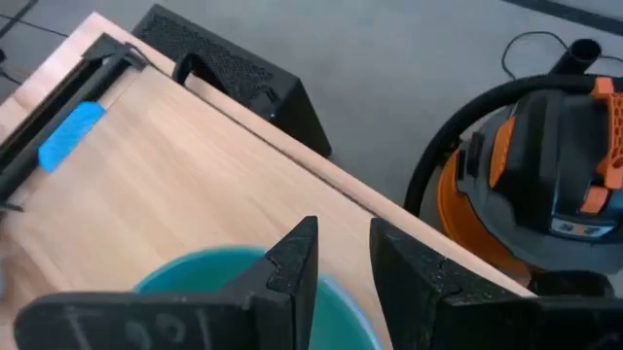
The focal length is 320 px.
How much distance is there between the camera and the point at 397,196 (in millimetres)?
1206

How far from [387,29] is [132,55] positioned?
122.1 centimetres

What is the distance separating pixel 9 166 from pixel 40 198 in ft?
1.059

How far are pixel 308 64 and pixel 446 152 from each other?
0.783m

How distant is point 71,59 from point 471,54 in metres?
1.391

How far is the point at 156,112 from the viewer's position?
1.095 ft

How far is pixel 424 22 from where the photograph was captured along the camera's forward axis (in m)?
1.439

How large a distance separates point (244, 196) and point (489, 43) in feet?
4.798

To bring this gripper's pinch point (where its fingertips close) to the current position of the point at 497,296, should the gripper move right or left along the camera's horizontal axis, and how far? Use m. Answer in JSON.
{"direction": "right", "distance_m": 0.023}

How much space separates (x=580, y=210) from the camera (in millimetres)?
622

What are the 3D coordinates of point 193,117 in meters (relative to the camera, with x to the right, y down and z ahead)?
(-0.125, -0.062, 0.322)

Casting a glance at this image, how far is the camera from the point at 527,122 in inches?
26.87

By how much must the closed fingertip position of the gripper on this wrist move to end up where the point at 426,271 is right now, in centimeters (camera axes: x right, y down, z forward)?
(1.3, 0.2, -4.2)

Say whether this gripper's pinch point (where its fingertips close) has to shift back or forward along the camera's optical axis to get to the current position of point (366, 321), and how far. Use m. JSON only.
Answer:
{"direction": "forward", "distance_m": 0.036}

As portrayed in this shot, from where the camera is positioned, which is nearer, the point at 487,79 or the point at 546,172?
the point at 546,172

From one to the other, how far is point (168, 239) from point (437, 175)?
3.162 feet

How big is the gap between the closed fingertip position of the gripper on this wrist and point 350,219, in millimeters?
150

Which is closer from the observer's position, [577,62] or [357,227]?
[357,227]

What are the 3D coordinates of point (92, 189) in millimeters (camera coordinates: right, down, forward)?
(-226, 12, 317)

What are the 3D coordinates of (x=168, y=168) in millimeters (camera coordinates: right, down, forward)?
(-143, -8, 307)

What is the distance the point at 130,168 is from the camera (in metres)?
0.316

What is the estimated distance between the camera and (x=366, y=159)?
1277mm

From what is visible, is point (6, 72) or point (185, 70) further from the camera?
point (6, 72)

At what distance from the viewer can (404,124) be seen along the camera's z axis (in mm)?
1295

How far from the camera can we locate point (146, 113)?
336 millimetres

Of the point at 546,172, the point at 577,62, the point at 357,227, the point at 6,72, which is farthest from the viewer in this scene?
the point at 6,72

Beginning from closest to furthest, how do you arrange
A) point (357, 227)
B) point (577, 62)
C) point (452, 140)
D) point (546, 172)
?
point (357, 227) → point (546, 172) → point (577, 62) → point (452, 140)
